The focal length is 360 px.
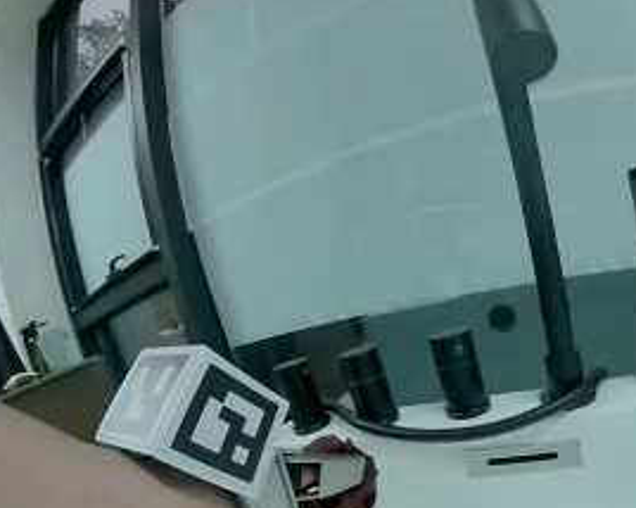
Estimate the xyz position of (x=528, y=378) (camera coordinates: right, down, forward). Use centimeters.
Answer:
(48.8, 28.6, 71.9)

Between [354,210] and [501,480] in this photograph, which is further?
[354,210]

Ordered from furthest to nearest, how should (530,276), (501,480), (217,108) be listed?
(217,108), (530,276), (501,480)

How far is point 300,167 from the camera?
100.3cm

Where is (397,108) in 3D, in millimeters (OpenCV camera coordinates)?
(162, -343, 849)

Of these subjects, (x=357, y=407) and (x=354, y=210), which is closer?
(x=357, y=407)

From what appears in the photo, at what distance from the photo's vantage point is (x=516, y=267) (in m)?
0.71

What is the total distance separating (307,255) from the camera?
1007mm

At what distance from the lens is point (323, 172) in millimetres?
964

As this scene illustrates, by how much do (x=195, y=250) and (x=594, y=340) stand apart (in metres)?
1.18

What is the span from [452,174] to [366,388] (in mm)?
588

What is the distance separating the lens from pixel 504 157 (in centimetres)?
71.6

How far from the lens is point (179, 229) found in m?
1.24

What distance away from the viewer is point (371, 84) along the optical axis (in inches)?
34.84

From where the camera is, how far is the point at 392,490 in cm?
29.9

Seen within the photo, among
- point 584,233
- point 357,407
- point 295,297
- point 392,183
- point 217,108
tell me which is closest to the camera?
point 357,407

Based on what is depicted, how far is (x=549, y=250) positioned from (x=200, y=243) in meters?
1.12

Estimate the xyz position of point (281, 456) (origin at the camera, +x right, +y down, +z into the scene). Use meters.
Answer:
(-0.030, 0.120, 0.208)

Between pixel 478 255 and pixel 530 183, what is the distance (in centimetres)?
52.1

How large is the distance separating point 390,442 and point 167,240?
42.09 inches

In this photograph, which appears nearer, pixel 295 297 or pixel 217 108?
pixel 295 297

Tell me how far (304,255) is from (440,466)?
77.1 cm

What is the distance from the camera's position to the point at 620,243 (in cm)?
57.7
